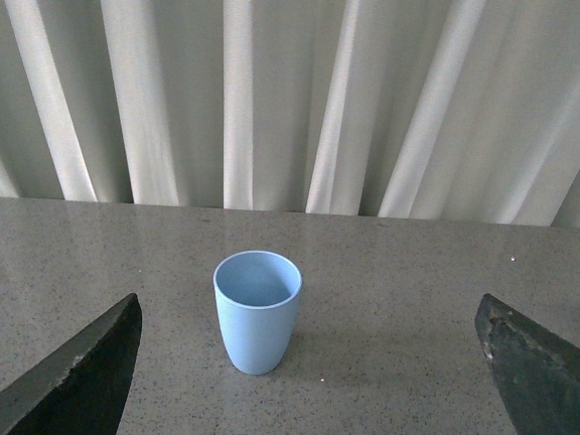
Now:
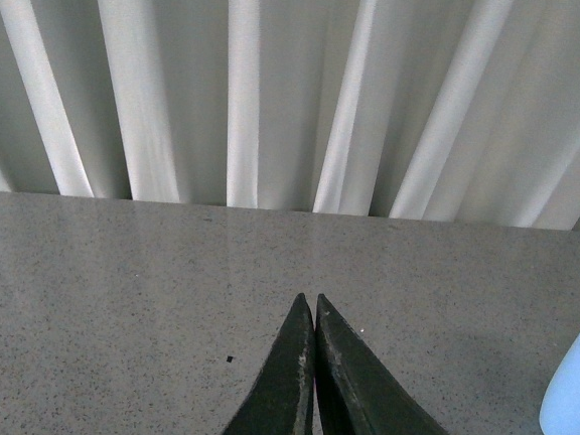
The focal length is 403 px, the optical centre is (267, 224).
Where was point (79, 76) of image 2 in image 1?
[84, 86]
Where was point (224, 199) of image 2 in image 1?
[221, 201]
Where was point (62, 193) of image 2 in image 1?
[67, 198]
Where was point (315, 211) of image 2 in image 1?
[308, 212]
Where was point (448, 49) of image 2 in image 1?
[426, 58]
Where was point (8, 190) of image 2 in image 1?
[16, 196]
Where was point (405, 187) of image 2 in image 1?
[391, 187]
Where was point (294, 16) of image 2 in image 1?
[284, 29]
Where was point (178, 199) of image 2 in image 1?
[178, 202]
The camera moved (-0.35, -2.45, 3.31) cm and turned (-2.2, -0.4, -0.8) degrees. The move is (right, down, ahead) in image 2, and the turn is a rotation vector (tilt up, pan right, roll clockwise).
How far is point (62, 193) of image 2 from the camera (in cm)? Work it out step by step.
Same point in image 1: (67, 198)
Lens distortion: small
Without the rotation = (67, 198) rotated by (2.2, 0.4, 0.8) degrees = (70, 180)
Shift in y = 180 − 193 = -13 px
Pixels from centre = 180 − 224 = -44 px
Depth = (focal length × move down − pixels from centre × move ahead) / shift = (403 × (-2.45) − (-44) × 3.31) / (-13) = (-987.35 − (-145.64)) / (-13) = -841.71 / (-13) = 64.7 cm
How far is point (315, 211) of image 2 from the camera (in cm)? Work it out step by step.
Same point in image 1: (308, 212)
Lens distortion: small
Without the rotation = (308, 212) rotated by (2.2, 0.4, 0.8) degrees = (311, 197)
Shift in y = 197 − 211 = -14 px
Pixels from centre = 197 − 224 = -27 px
Depth = (focal length × move down − pixels from centre × move ahead) / shift = (403 × (-2.45) − (-27) × 3.31) / (-14) = (-987.35 − (-89.37)) / (-14) = -897.98 / (-14) = 64.1 cm
